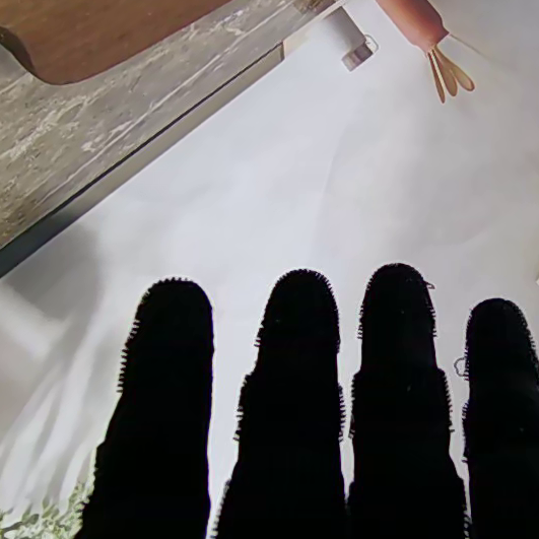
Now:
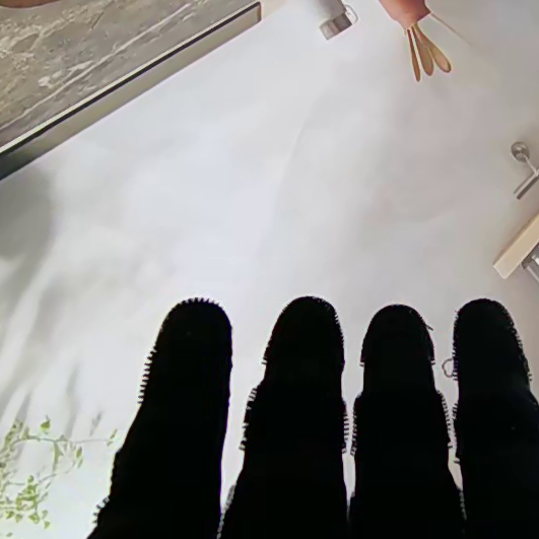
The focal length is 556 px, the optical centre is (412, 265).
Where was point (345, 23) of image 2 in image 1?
[366, 53]
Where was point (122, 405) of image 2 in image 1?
hidden
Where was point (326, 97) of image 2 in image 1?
[354, 129]
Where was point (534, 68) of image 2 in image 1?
out of view
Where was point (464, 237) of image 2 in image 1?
[503, 255]
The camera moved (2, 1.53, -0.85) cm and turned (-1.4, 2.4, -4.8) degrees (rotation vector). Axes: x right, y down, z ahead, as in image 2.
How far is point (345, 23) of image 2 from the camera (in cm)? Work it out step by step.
Match in image 1: (366, 53)
Lens distortion: small
Without the rotation = (366, 53) rotated by (1.4, -2.4, 4.8) degrees = (361, 32)
Parallax in x = 361 - 345 = 16 px
Pixels from centre = 361 - 412 = -51 px
Depth = (focal length * move right - pixels from centre * move ahead) / parallax = (556 * 2 - (-51) * (-0.85)) / 16 = (1112 - 43.35) / 16 = 1068.65 / 16 = 66.8 cm
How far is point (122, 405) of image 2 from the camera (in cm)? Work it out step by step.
Match in image 1: hidden, so can't triangulate
Depth ≈ 52.2 cm
